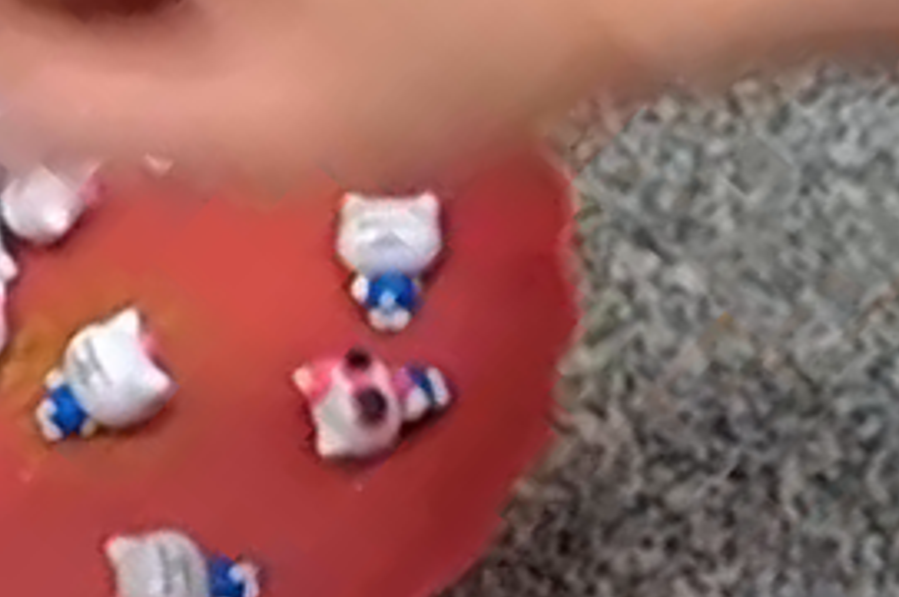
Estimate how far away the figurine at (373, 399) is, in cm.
48.2
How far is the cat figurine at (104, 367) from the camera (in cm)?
48.8
